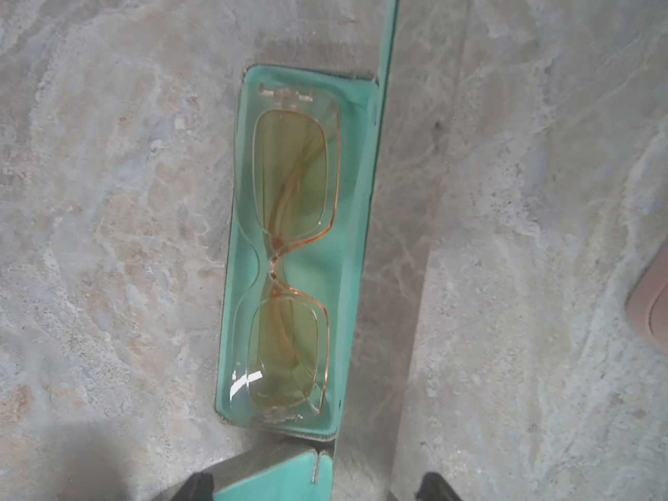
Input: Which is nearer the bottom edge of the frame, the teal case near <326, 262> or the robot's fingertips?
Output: The robot's fingertips
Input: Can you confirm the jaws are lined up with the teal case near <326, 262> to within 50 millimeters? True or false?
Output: True
